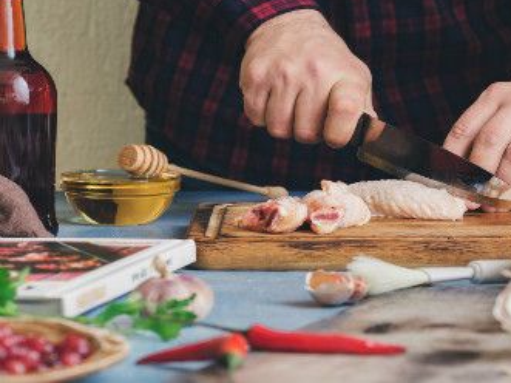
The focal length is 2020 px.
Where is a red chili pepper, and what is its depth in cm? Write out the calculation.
Pixel: (315, 342)
Endpoints: (247, 337), (403, 349)
Apparent span = √((403 − 247)² + (349 − 337)²) = 156 px
Real span ≈ 10.5 cm
Depth = focal length × real span ÷ apparent span = 2020 × 10.5 ÷ 156 = 136.0 cm
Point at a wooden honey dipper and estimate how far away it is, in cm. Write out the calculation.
Pixel: (159, 164)
Endpoints: (119, 155), (286, 195)
Apparent span = √((286 − 119)² + (195 − 155)²) = 172 px
Real span ≈ 15.8 cm
Depth = focal length × real span ÷ apparent span = 2020 × 15.8 ÷ 172 = 185.6 cm
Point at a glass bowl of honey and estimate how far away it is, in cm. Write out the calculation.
Pixel: (119, 196)
Endpoints: (65, 193), (173, 198)
Apparent span = √((173 − 65)² + (198 − 193)²) = 108 px
Real span ≈ 9.8 cm
Depth = focal length × real span ÷ apparent span = 2020 × 9.8 ÷ 108 = 183.3 cm
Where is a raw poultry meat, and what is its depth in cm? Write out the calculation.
Pixel: (409, 199)
Endpoints: (349, 190), (467, 209)
Apparent span = √((467 − 349)² + (209 − 190)²) = 120 px
Real span ≈ 10.5 cm
Depth = focal length × real span ÷ apparent span = 2020 × 10.5 ÷ 120 = 176.8 cm
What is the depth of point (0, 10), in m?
1.724
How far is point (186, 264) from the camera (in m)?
1.623
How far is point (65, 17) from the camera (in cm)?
267.8
